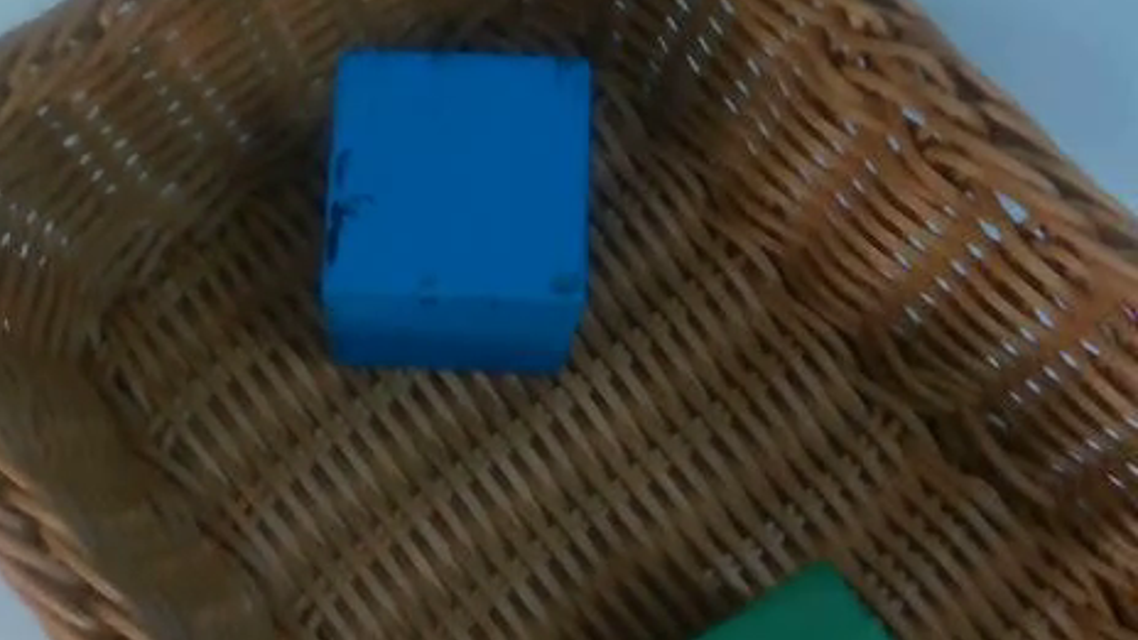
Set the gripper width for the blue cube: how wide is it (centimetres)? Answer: 4.9 centimeters.
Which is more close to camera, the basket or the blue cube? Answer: The blue cube.
